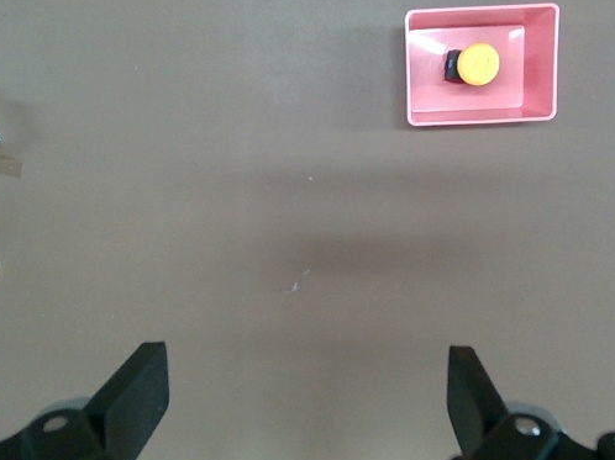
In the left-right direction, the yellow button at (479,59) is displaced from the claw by 14.0 centimeters to the right.
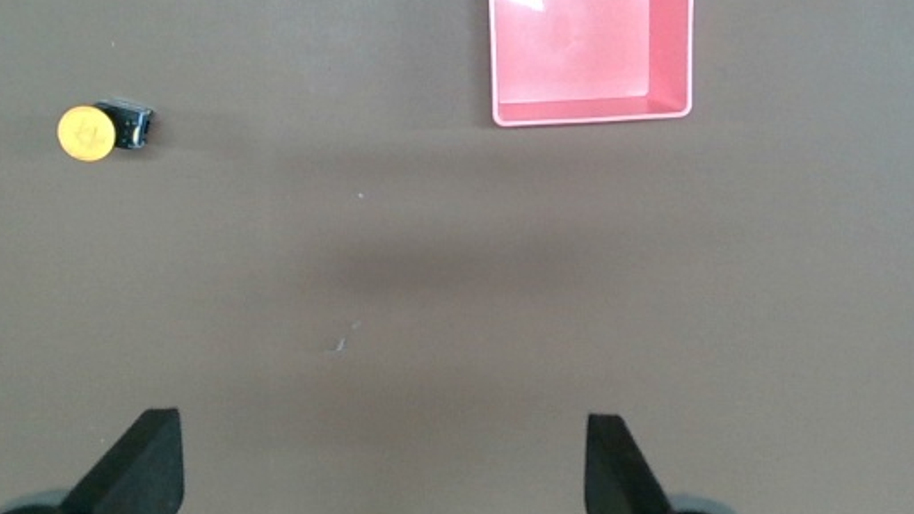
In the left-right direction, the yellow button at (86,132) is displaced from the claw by 23.4 centimeters to the left.
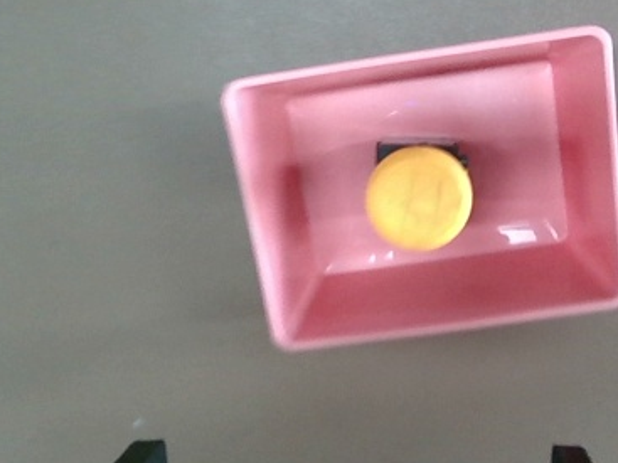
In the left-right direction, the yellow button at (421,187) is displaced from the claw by 1.6 centimeters to the right.
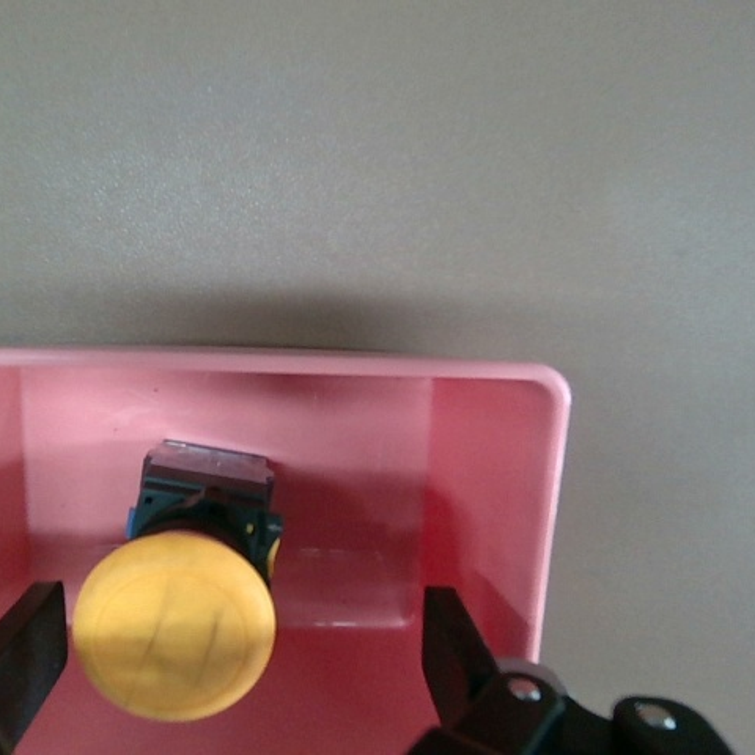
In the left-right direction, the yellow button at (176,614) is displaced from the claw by 1.1 centimeters to the left.
